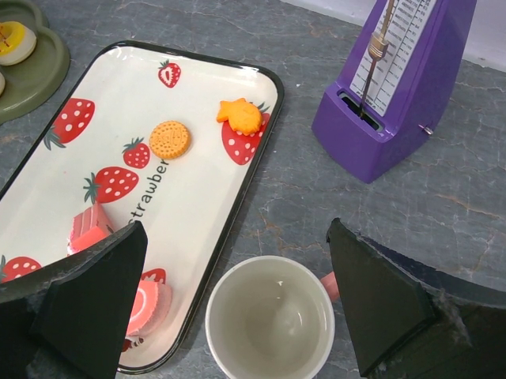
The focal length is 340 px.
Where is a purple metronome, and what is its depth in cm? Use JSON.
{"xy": [396, 79], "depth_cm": 26.7}
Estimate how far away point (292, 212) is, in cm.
35.0
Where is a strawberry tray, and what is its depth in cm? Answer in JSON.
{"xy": [147, 84], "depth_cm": 44.1}
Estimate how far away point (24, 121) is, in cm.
44.8
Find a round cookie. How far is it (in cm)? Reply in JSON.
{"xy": [171, 136], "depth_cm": 39.2}
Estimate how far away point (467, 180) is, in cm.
34.1
